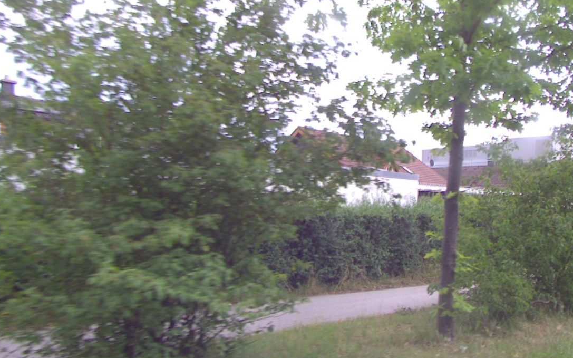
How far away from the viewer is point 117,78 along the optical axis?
3544 mm

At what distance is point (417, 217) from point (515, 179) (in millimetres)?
5326

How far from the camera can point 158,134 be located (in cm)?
373

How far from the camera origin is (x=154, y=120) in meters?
3.93

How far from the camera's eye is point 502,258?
23.9 ft

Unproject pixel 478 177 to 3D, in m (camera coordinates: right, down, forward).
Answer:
(2.98, -0.03, 7.92)

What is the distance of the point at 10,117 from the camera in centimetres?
424

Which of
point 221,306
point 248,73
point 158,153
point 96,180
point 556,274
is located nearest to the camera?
point 248,73

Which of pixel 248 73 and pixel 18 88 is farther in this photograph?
pixel 18 88

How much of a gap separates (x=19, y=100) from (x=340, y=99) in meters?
2.19

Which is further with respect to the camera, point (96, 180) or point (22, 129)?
point (22, 129)

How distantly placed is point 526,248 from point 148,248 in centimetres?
594

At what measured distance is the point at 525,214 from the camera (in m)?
7.15

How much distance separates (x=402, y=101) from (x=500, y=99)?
1.93 m

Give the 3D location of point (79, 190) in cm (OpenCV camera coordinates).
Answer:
(-153, 9, 407)

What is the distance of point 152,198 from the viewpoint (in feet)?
12.6

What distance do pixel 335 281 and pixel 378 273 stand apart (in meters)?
1.23

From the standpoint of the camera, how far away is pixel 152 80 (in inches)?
177

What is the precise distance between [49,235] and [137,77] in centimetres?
113

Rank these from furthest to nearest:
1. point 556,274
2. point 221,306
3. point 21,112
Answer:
point 221,306 > point 556,274 > point 21,112

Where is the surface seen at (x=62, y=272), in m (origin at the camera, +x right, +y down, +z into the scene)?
(-1.62, 0.66, 3.92)

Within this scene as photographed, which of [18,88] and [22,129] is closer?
[18,88]

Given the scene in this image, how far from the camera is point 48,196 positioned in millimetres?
4405
